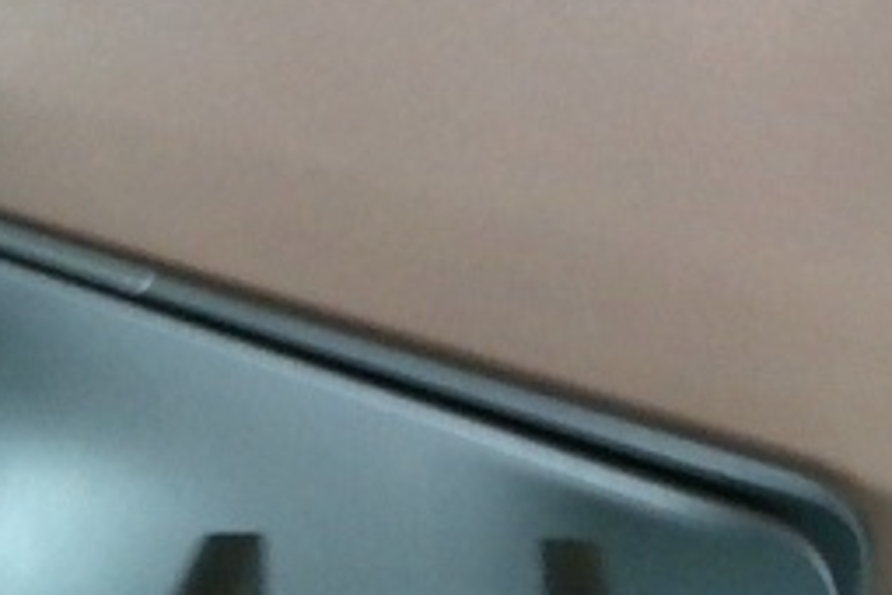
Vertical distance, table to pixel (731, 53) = 0.0 cm
